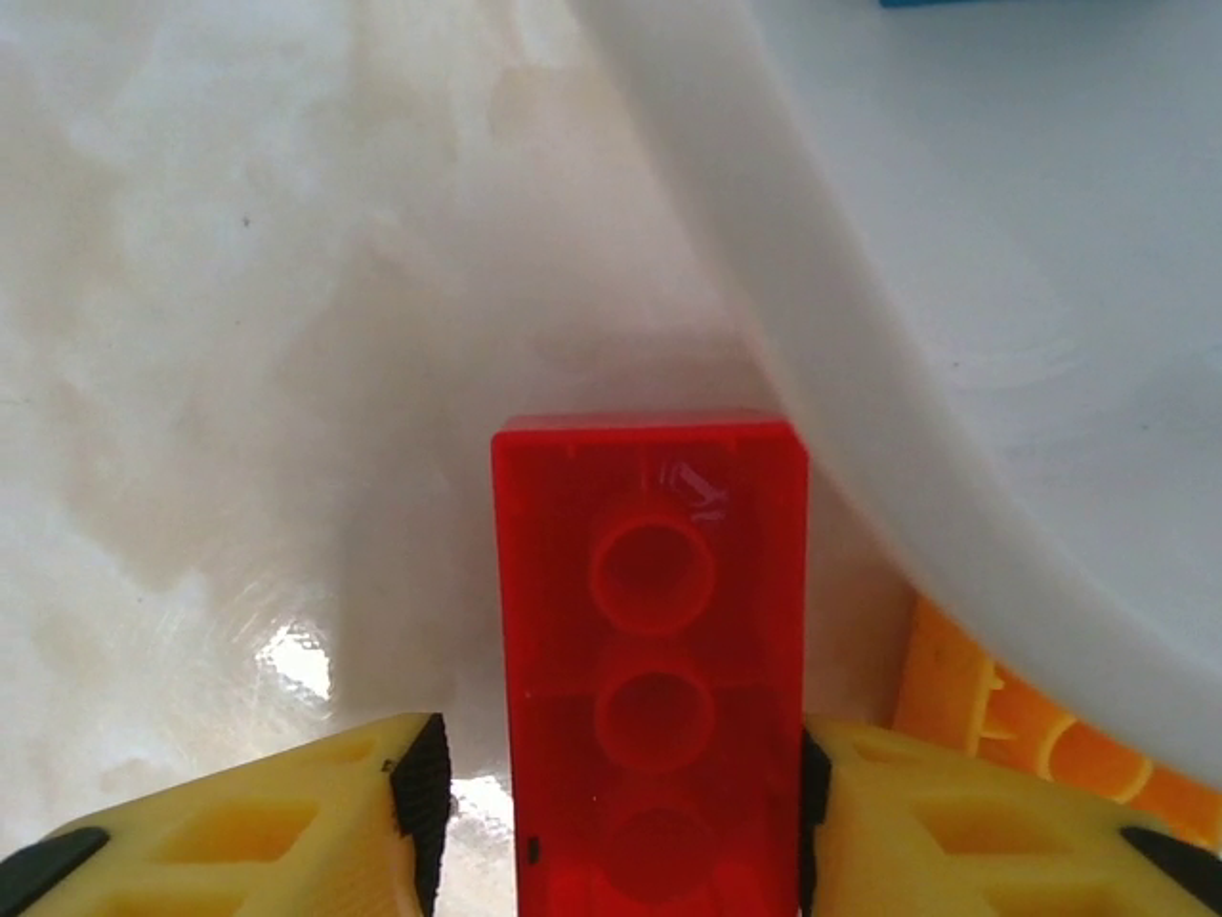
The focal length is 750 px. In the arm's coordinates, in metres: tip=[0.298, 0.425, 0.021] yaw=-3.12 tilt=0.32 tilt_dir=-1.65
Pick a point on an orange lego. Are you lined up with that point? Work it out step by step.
Orange lego: at (974, 717)
Spot straight below the gripper: (616, 750)
Offset right in the image ~ 0.040 m
Offset up in the image ~ 0.008 m
Image right, in the arm's axes = (cos(yaw), sin(yaw)) = (cos(-3.12), sin(-3.12)) = (-1.000, -0.022)
Image up, in the arm's axes = (-sin(yaw), cos(yaw)) = (0.022, -1.000)
Move = offset right * image right + offset up * image up = 0.040 * (-1.000, -0.022) + 0.008 * (0.022, -1.000) = (-0.040, -0.009) m
Target = tip + move = (0.298, 0.425) + (-0.040, -0.009) = (0.258, 0.416) m
Length of the move = sqrt((-0.040)**2 + (-0.009)**2) = 0.041 m
Lined up (within 0.02 m)? 0.041 >= 0.02, so no
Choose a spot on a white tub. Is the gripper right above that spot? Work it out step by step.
White tub: at (955, 287)
Spot straight below the gripper: (616, 750)
Offset right in the image ~ 0.044 m
Offset up in the image ~ 0.057 m
Image right, in the arm's axes = (cos(yaw), sin(yaw)) = (cos(-3.12), sin(-3.12)) = (-1.000, -0.022)
Image up, in the arm's axes = (-sin(yaw), cos(yaw)) = (0.022, -1.000)
Move = offset right * image right + offset up * image up = 0.044 * (-1.000, -0.022) + 0.057 * (0.022, -1.000) = (-0.043, -0.058) m
Target = tip + move = (0.298, 0.425) + (-0.043, -0.058) = (0.255, 0.367) m
Length of the move = sqrt((-0.043)**2 + (-0.058)**2) = 0.072 m
Lined up (within 0.02 m)? 0.072 >= 0.02, so no
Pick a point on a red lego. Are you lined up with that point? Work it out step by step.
Red lego: at (650, 631)
Spot straight below the gripper: (616, 750)
Offset right in the image ~ 0.003 m
Offset up in the image ~ 0.021 m
Image right, in the arm's axes = (cos(yaw), sin(yaw)) = (cos(-3.12), sin(-3.12)) = (-1.000, -0.022)
Image up, in the arm's axes = (-sin(yaw), cos(yaw)) = (0.022, -1.000)
Move = offset right * image right + offset up * image up = 0.003 * (-1.000, -0.022) + 0.021 * (0.022, -1.000) = (-0.003, -0.021) m
Target = tip + move = (0.298, 0.425) + (-0.003, -0.021) = (0.295, 0.404) m
Length of the move = sqrt((-0.003)**2 + (-0.021)**2) = 0.021 m
Lined up (within 0.02 m)? 0.021 >= 0.02, so no
